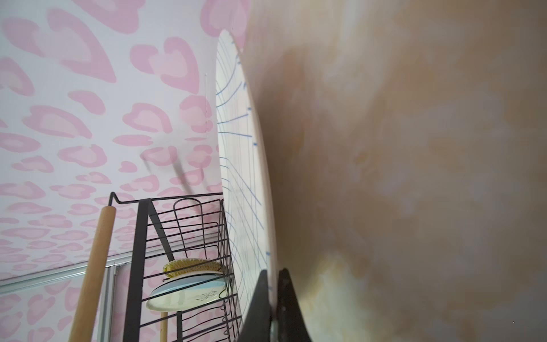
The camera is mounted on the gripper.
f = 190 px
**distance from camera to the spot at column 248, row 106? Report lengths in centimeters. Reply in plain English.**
The spot at column 248, row 106 appears at a camera distance of 8.5cm.

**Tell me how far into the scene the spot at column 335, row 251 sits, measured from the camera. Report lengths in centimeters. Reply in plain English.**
The spot at column 335, row 251 appears at a camera distance of 9.8cm.

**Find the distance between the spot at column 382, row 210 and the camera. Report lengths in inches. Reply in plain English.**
Seen from the camera, the spot at column 382, row 210 lies at a depth of 2.8in.

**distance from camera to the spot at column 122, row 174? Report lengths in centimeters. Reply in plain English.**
The distance between the lens and the spot at column 122, row 174 is 37.8cm.

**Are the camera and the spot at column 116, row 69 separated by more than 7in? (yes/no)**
yes

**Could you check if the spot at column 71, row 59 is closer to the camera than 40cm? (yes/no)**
yes

